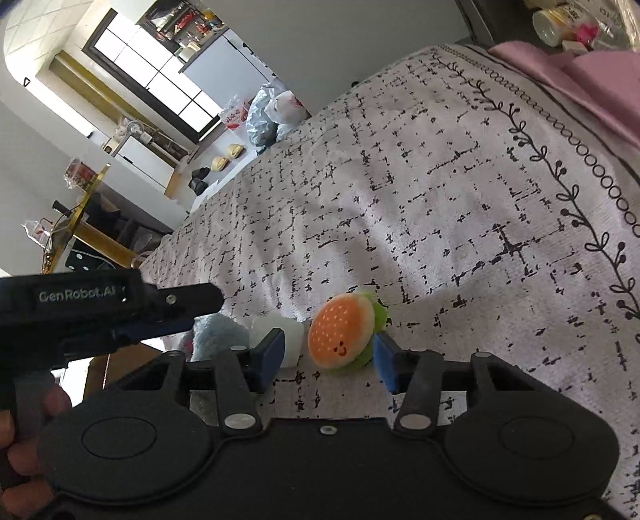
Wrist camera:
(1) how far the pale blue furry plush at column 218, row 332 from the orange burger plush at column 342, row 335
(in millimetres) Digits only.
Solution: 106
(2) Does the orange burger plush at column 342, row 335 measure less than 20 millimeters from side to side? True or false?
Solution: false
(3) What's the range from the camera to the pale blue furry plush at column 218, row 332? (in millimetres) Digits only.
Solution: 225
